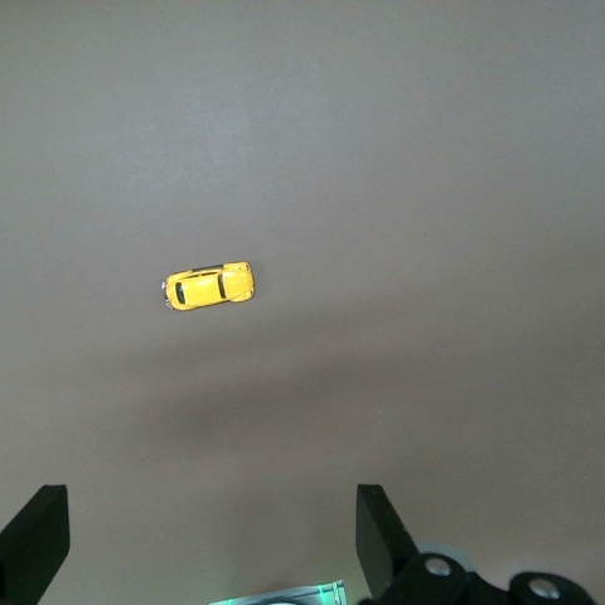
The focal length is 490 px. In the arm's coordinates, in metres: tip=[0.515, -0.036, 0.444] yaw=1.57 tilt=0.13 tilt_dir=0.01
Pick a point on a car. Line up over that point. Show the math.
Car: at (207, 285)
Where the gripper would land: (234, 281)
Gap right in the picture: about -0.032 m
Gap up in the picture: about -0.003 m
Picture right, in the arm's axes = (cos(yaw), sin(yaw)) = (cos(1.57), sin(1.57)) = (0.001, 1.000)
Picture up, in the arm's axes = (-sin(yaw), cos(yaw)) = (-1.000, 0.001)
Move = gap right * picture right + gap up * picture up = -0.032 * (0.001, 1.000) + (-0.003) * (-1.000, 0.001) = (0.003, -0.032) m
Target = tip + move = (0.515, -0.036) + (0.003, -0.032) = (0.518, -0.068) m
Length of the move = sqrt(0.003^2 + (-0.032)^2) = 0.032 m
Lined up before the move (within 0.02 m)? 0.032 >= 0.02, so no
